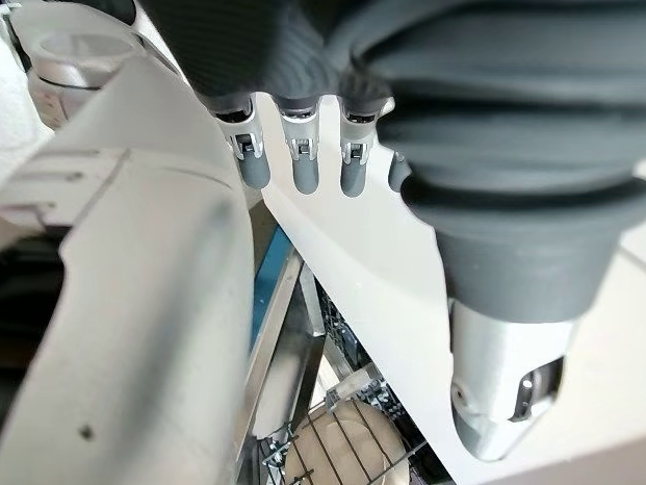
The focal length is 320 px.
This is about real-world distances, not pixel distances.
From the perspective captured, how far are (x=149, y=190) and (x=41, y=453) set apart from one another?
0.384ft

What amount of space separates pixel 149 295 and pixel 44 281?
0.123ft

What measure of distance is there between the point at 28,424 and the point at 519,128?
14.2 centimetres

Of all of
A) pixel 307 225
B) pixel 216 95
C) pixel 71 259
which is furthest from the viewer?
pixel 307 225

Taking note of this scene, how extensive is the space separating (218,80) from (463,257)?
0.235ft

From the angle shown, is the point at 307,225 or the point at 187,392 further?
the point at 307,225

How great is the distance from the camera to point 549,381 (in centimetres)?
7.4

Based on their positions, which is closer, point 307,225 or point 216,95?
point 216,95

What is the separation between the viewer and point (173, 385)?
0.413ft

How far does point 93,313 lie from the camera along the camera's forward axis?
119 mm

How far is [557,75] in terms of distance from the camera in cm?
4.3

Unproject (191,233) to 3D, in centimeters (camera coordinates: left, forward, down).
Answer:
(6.4, 16.1, -0.4)

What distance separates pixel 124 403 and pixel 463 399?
11.0cm

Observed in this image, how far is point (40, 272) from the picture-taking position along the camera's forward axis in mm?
129

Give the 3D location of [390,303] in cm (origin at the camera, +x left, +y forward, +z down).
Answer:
(-9.3, 44.3, 8.4)

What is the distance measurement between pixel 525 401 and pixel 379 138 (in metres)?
0.072

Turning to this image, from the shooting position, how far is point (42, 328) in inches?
4.59

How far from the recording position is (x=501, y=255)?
0.198ft

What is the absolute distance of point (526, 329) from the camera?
6.7 centimetres

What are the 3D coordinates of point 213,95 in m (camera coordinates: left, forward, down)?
(0.029, 0.090, -0.039)

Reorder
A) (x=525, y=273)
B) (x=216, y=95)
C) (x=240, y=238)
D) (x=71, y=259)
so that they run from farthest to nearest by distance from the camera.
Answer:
1. (x=240, y=238)
2. (x=71, y=259)
3. (x=216, y=95)
4. (x=525, y=273)

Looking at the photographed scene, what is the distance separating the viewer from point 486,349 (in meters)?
0.074

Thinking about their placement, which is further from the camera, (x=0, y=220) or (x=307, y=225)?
(x=307, y=225)
